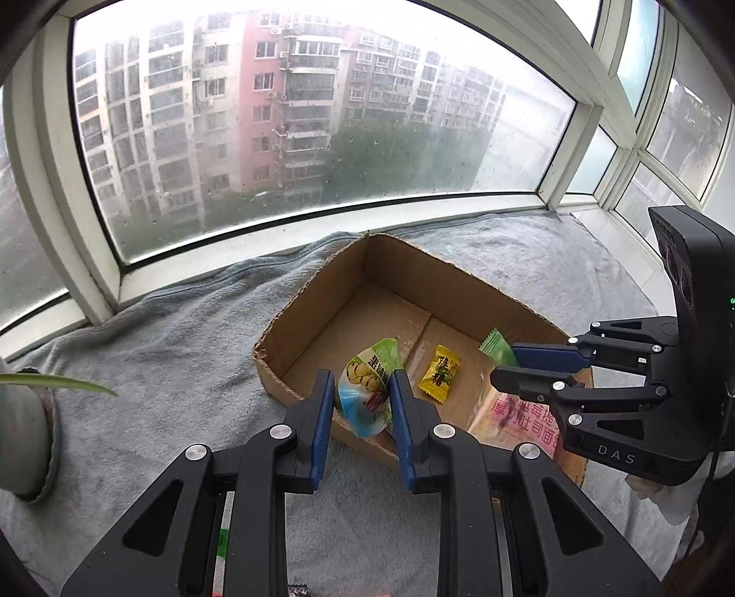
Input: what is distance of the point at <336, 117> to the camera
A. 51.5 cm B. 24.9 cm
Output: B
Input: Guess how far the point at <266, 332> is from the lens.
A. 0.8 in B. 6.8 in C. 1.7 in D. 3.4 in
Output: B
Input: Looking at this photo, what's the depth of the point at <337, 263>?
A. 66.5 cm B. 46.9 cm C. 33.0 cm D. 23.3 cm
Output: D
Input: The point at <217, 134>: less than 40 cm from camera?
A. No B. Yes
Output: B
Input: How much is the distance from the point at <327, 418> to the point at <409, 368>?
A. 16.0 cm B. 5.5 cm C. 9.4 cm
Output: A
